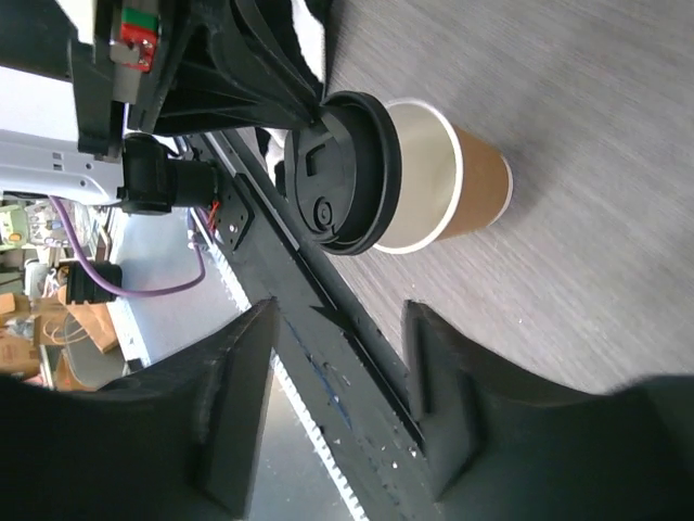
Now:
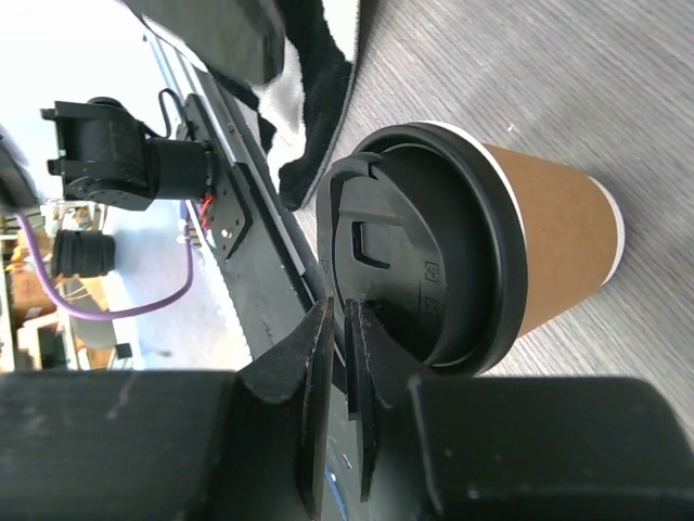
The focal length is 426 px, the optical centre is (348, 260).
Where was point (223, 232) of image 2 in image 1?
[231, 227]
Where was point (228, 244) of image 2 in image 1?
[234, 238]
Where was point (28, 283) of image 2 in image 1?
[9, 348]
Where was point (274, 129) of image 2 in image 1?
[269, 136]
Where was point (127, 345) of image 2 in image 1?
[138, 360]
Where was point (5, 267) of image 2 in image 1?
out of view
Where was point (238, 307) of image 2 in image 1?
[246, 289]
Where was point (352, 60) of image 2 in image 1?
[323, 81]
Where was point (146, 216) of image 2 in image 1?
[154, 238]
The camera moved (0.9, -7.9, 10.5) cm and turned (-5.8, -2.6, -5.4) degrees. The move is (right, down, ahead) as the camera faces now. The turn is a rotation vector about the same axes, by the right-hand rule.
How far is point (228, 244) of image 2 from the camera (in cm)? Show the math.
Match in image 1: (234, 238)
Lens distortion: small
With the camera's turn undone = (234, 238) rotated by (5.8, 2.6, 5.4) degrees = (258, 185)
Disparity in y = 185 - 244 = -59 px
Pixels from centre = 185 - 260 = -75 px
Depth = (focal length * move down - pixels from centre * move ahead) / disparity = (426 * (-7.9) - (-75) * 10.5) / (-59) = (-3365.4 - (-787.5)) / (-59) = -2577.9 / (-59) = 43.7 cm
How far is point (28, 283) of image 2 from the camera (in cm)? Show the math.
Match in image 1: (9, 348)
Lens distortion: small
With the camera's turn undone = (9, 348) rotated by (5.8, 2.6, 5.4) degrees = (39, 272)
Disparity in x = 39 - 28 = 11 px
Pixels from centre = 39 - 348 = -309 px
Depth = (focal length * move right - pixels from centre * move ahead) / disparity = (426 * 0.9 - (-309) * 10.5) / 11 = (383.4 - (-3244.5)) / 11 = 3627.9 / 11 = 329.8 cm
